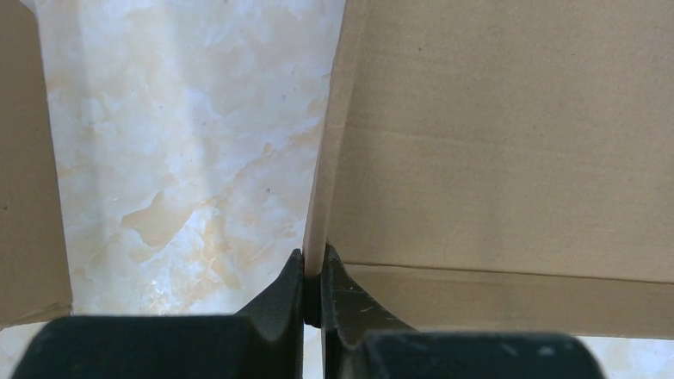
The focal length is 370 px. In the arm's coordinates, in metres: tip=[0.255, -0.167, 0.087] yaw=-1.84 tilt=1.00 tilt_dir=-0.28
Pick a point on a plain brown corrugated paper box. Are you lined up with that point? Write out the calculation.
Plain brown corrugated paper box: at (492, 207)
Spot straight below the gripper: (311, 255)
Error right in the picture ≈ 0.072 m
Error up in the picture ≈ 0.020 m
Picture right, in the arm's axes = (cos(yaw), sin(yaw)) = (cos(-1.84), sin(-1.84)) = (-0.266, -0.964)
Picture up, in the arm's axes = (-sin(yaw), cos(yaw)) = (0.964, -0.266)
Move = error right × picture right + error up × picture up = 0.072 × (-0.266, -0.964) + 0.020 × (0.964, -0.266) = (0.000, -0.075) m
Target = tip + move = (0.255, -0.167) + (0.000, -0.075) = (0.255, -0.242) m
Length of the move = √(0.000² + (-0.075)²) = 0.075 m
Lined up (within 0.02 m)? 0.075 ≥ 0.02, so no
